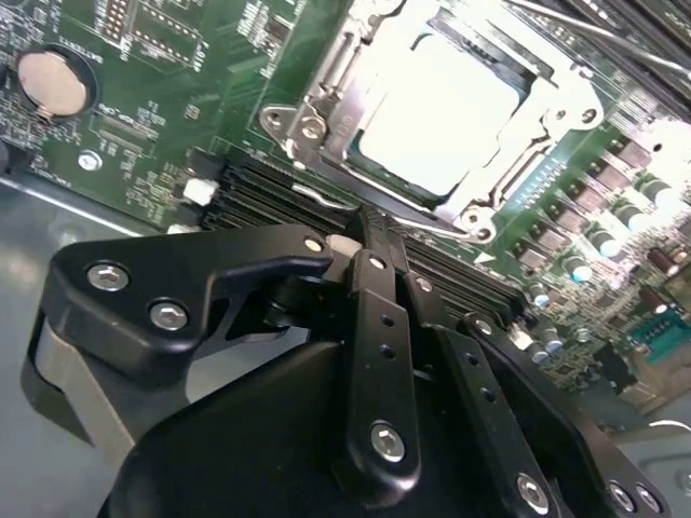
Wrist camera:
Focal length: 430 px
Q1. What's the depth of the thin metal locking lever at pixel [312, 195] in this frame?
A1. I'd say 0.162 m.

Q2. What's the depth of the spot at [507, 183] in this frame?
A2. I'd say 0.157 m.

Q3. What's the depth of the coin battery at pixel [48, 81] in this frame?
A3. I'd say 0.133 m.

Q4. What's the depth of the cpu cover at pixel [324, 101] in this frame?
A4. I'd say 0.139 m.

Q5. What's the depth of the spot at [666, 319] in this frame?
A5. I'd say 0.198 m.

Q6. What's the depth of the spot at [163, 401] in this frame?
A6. I'd say 0.067 m.

